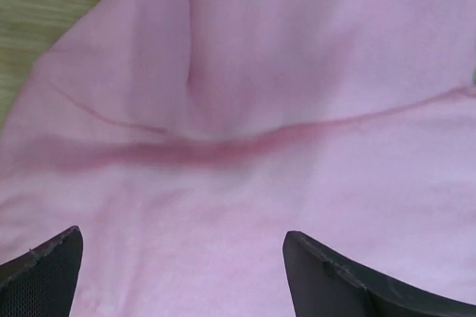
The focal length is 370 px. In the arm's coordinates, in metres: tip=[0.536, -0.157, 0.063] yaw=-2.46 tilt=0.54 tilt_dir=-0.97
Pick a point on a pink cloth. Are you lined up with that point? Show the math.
Pink cloth: at (232, 105)
Spot straight below the gripper: (183, 197)
Gap right in the picture ≈ 0.023 m
Gap up in the picture ≈ 0.046 m
Picture right, in the arm's axes = (cos(yaw), sin(yaw)) = (cos(-2.46), sin(-2.46)) = (-0.777, -0.630)
Picture up, in the arm's axes = (-sin(yaw), cos(yaw)) = (0.630, -0.777)
Move = gap right · picture right + gap up · picture up = 0.023 · (-0.777, -0.630) + 0.046 · (0.630, -0.777) = (0.011, -0.050) m
Goal = tip + move = (0.536, -0.157) + (0.011, -0.050) = (0.547, -0.207) m
Distance to move = √(0.011² + (-0.050)²) = 0.051 m
Lined up (within 0.02 m)? 0.051 ≥ 0.02, so no
